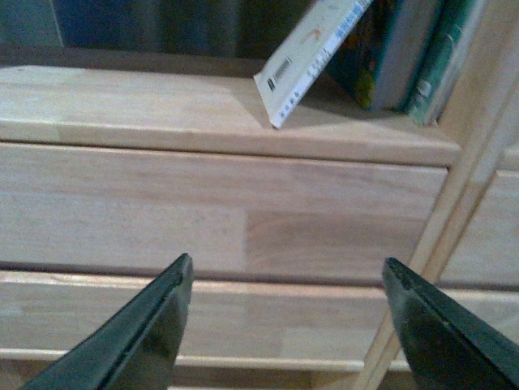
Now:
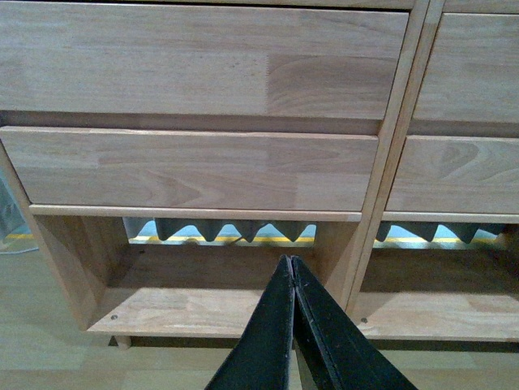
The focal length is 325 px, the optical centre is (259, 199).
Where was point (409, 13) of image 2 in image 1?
[447, 170]
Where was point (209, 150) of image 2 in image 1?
hidden
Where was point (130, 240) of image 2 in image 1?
hidden
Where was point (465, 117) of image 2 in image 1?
[508, 279]
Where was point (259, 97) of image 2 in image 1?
[234, 254]
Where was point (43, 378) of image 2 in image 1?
out of view
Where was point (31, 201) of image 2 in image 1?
out of view
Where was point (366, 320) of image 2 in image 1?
out of view
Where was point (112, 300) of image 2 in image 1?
out of view
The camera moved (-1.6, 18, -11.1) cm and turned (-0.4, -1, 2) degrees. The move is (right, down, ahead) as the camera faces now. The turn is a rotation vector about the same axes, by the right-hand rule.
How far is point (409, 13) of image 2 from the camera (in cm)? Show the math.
Match in image 1: (447, 170)
Lens distortion: small
Without the rotation = (447, 170) rotated by (0.4, 1, -2) degrees = (454, 161)
Parallax in y = 161 − 13 = 148 px
Pixels from centre = 161 − 199 = -38 px
Depth = (focal length × move down − pixels from centre × move ahead) ÷ parallax = (325 × 18 − (-38) × (-11.1)) ÷ 148 = (5850 − 421.8) ÷ 148 = 5428.2 ÷ 148 = 36.7 cm
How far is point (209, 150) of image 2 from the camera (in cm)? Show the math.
Match in image 1: hidden, so can't triangulate
Depth by eye ≈ 45.6 cm
